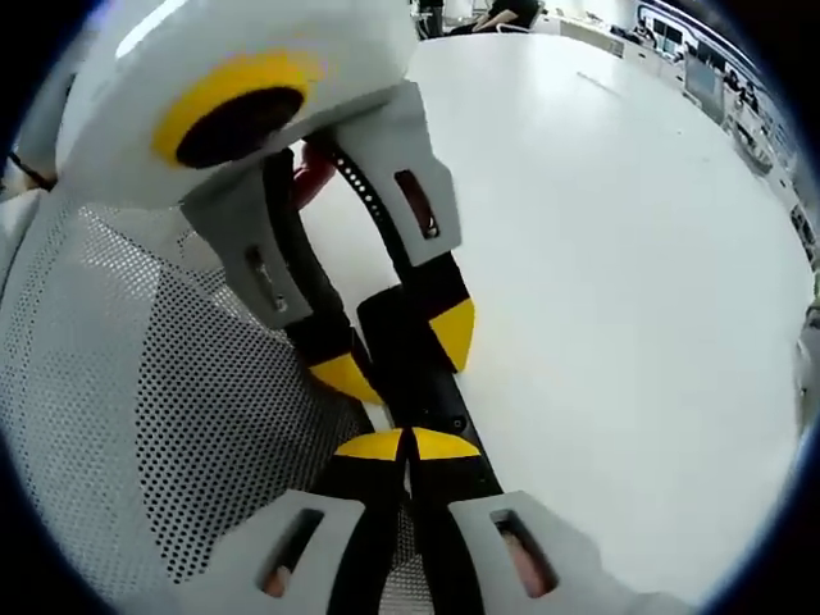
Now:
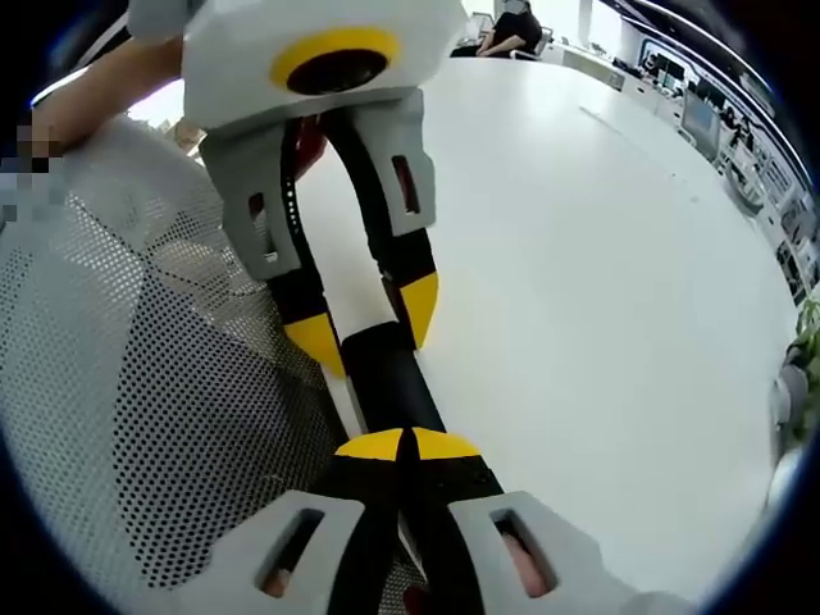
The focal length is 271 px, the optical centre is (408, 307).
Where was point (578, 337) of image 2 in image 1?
[590, 293]
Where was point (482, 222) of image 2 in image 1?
[484, 188]
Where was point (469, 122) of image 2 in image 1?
[466, 96]
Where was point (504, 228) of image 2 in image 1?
[506, 192]
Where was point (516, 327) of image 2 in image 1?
[526, 286]
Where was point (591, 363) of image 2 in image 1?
[605, 319]
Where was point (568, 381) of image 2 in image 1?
[582, 338]
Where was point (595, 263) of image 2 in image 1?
[602, 220]
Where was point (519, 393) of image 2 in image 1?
[532, 352]
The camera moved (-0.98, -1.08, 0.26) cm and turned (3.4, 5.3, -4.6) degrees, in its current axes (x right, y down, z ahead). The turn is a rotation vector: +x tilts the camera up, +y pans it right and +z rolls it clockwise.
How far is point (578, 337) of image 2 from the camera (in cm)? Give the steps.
In image 1: (590, 293)
Lens distortion: too large to triangulate
Depth ≈ 15.4 cm
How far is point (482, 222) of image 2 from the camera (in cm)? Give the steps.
In image 1: (484, 188)
Lens distortion: too large to triangulate
Depth ≈ 20.5 cm
